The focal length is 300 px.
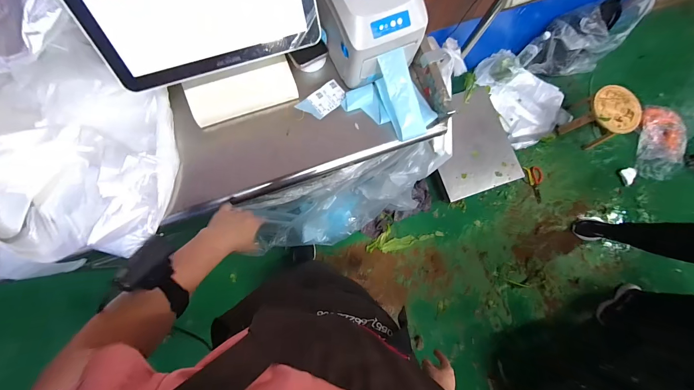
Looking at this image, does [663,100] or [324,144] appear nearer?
[324,144]

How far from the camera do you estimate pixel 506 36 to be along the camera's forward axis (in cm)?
143.6

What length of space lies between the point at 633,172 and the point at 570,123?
40.6 cm

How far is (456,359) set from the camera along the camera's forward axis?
1.319 m

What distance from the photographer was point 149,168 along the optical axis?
1.950 ft

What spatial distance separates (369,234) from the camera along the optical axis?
137.2 centimetres

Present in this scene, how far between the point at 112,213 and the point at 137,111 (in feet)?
0.709

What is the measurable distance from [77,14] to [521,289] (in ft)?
5.605

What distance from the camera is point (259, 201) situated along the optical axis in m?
0.676

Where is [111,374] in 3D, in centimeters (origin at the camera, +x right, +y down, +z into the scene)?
(-16.7, 12.8, 21.1)

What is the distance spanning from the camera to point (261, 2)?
493mm

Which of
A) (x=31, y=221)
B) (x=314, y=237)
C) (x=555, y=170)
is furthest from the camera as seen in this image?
(x=555, y=170)

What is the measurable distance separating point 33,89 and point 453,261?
4.797ft

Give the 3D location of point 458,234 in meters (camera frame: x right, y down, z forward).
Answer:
(0.545, 0.191, 1.446)

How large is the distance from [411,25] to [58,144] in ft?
2.316

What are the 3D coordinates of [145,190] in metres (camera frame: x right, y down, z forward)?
(-0.405, -0.008, 0.598)

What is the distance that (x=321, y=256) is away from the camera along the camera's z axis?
133.7cm

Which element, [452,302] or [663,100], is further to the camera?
[663,100]

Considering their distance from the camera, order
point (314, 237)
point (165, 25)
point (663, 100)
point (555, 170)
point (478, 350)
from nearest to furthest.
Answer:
1. point (165, 25)
2. point (314, 237)
3. point (478, 350)
4. point (555, 170)
5. point (663, 100)

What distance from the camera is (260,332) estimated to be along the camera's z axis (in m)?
0.333

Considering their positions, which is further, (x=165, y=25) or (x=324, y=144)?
(x=324, y=144)

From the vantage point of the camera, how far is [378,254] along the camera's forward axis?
1.371 meters

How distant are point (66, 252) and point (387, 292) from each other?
112.6 cm
